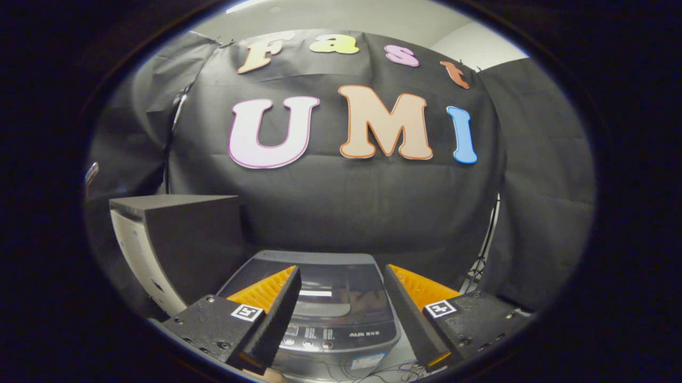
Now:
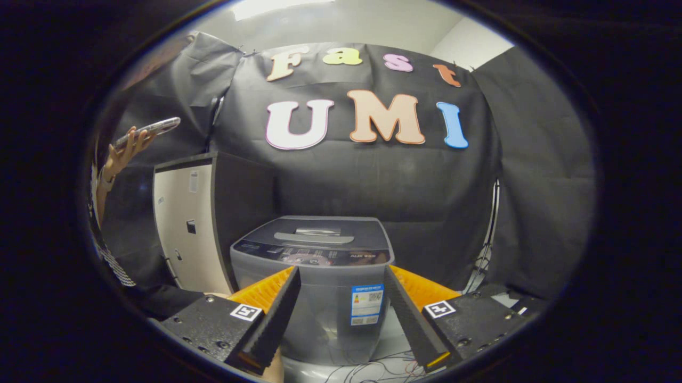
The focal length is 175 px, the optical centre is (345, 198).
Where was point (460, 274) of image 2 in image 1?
hidden
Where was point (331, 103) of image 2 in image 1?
[316, 102]
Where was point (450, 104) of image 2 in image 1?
[460, 109]
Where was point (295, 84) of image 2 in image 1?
[272, 77]
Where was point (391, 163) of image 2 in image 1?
[391, 186]
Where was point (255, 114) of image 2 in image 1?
[217, 117]
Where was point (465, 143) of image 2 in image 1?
[475, 158]
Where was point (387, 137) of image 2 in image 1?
[388, 151]
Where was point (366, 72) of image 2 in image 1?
[363, 63]
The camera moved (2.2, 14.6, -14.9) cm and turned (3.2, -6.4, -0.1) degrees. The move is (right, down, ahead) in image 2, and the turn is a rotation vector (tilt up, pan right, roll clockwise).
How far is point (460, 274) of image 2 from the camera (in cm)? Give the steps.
Match in image 1: hidden, so can't triangulate
Depth ≈ 72.3 cm
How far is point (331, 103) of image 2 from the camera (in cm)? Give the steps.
Match in image 1: (316, 102)
Lens distortion: too large to triangulate
Depth ≈ 65.4 cm
